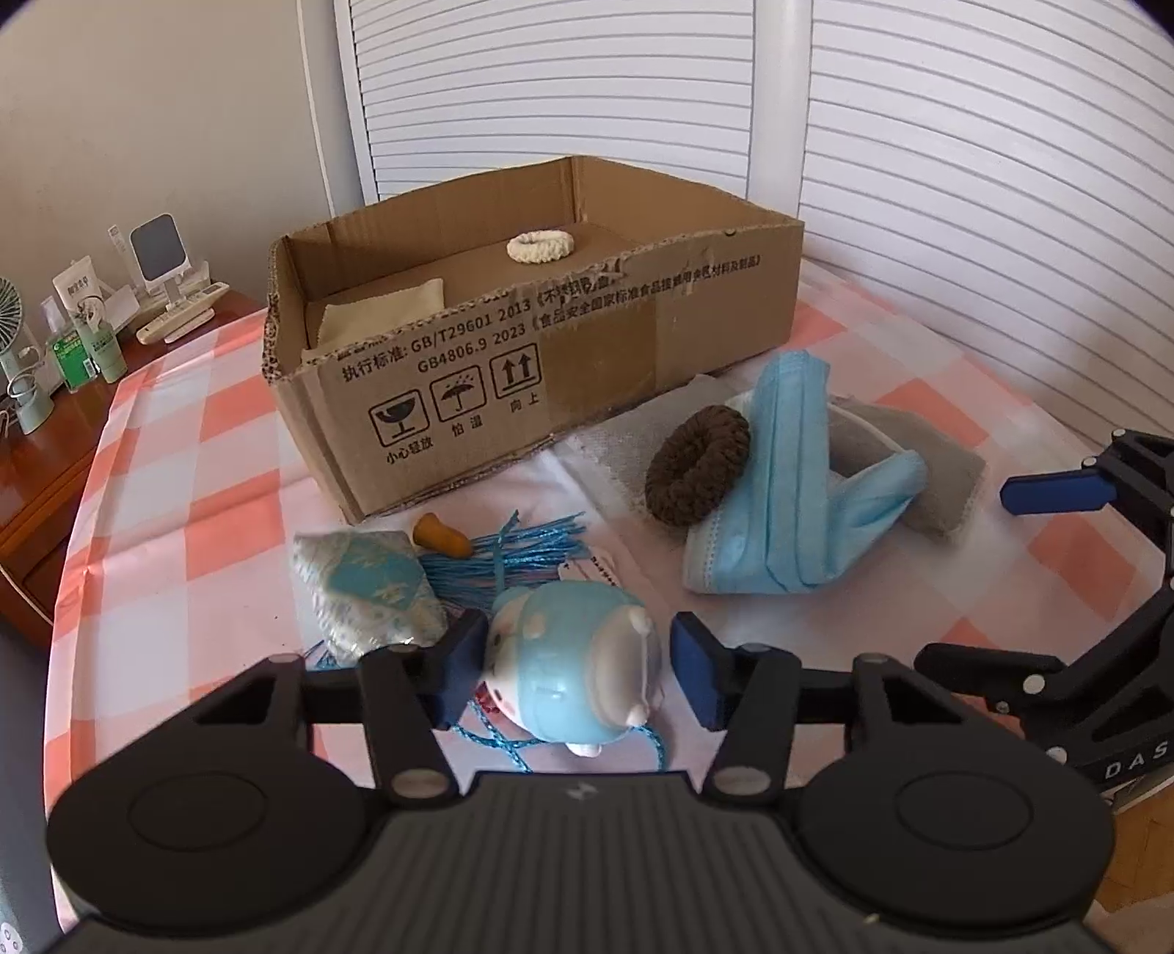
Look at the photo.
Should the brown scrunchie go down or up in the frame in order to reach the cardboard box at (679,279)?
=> up
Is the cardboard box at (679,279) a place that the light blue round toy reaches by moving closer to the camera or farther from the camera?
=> farther
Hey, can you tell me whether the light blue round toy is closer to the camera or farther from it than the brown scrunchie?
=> closer
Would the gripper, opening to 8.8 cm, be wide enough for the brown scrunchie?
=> Yes.
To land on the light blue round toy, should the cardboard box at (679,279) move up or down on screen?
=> down
